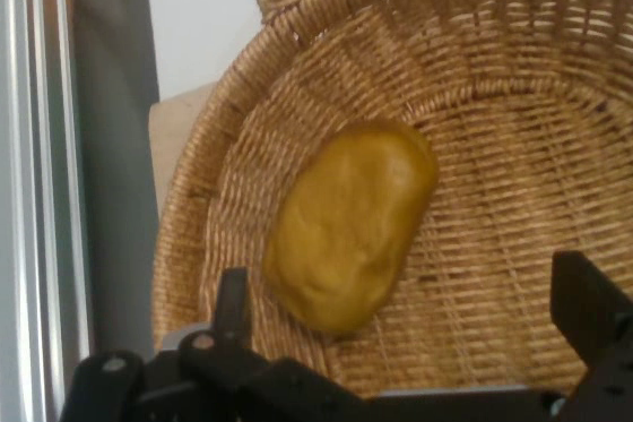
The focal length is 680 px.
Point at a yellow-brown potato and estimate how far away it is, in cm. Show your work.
Location: (353, 209)
Opposite edges: (305, 323), (389, 122)
Apparent span = sqrt((389 - 305)^2 + (323 - 122)^2) = 218 px
True span: about 8.8 cm
Depth = focal length * true span / apparent span = 680 * 8.8 / 218 = 27.4 cm
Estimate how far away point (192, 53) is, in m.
0.412
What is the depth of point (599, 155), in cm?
28.2
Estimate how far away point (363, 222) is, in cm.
26.6
